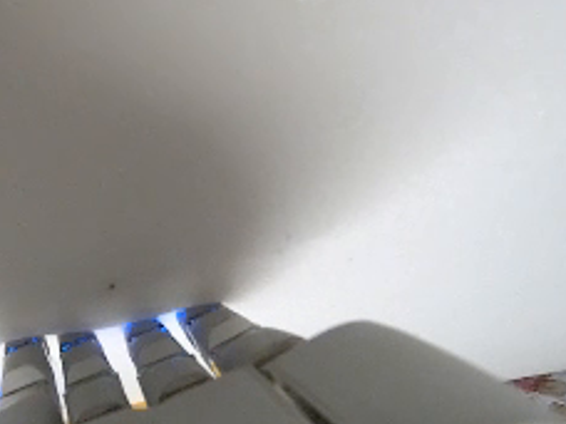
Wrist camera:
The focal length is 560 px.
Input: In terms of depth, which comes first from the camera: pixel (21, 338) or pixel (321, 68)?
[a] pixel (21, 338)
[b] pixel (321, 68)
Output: [b]
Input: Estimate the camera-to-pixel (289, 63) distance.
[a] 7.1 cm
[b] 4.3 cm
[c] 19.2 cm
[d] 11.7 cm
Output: [a]
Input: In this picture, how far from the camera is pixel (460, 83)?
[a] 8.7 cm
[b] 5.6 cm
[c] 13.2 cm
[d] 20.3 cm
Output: [a]
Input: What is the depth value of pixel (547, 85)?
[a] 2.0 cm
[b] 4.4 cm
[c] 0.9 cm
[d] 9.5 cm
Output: [d]
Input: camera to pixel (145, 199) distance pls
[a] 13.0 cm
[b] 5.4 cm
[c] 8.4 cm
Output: [c]
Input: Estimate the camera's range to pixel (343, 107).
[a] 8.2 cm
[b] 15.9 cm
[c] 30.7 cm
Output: [a]
